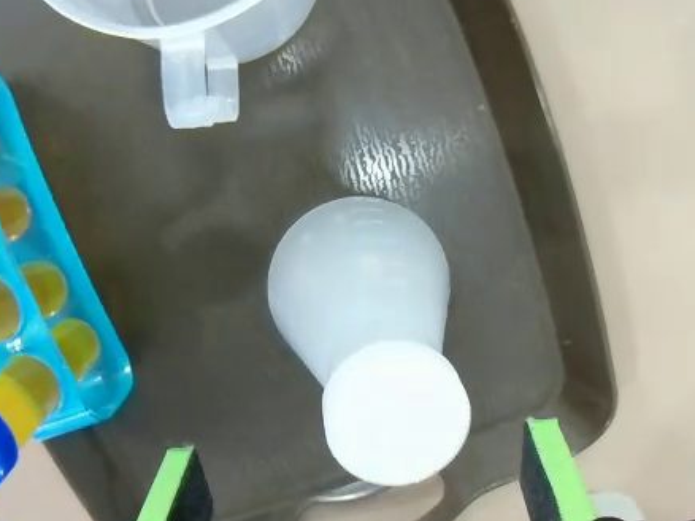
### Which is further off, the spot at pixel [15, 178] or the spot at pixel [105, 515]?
spot at pixel [105, 515]

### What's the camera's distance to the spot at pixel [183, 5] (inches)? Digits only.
9.4

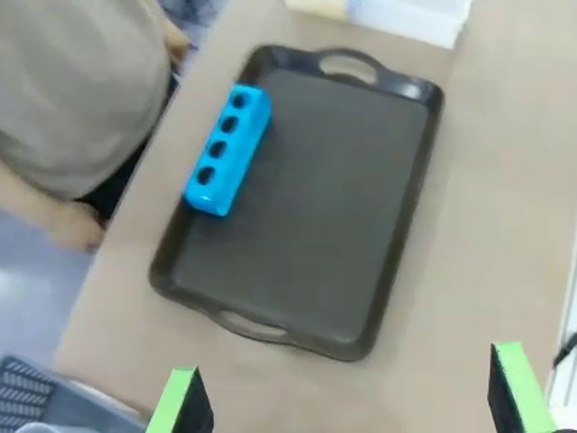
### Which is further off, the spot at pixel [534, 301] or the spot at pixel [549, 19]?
spot at pixel [549, 19]

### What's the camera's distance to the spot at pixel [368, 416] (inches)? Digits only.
22.0

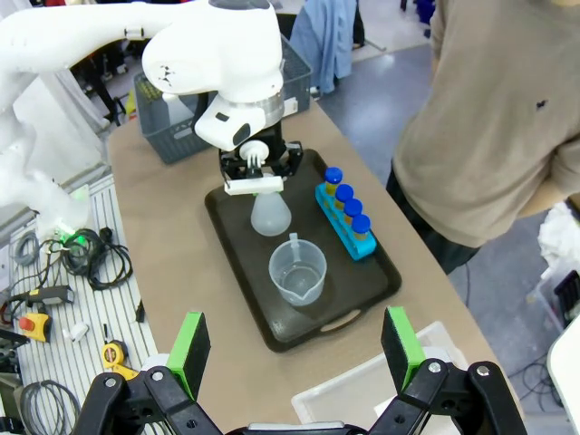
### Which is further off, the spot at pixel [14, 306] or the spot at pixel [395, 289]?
spot at pixel [14, 306]

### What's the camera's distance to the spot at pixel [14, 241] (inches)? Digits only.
36.5

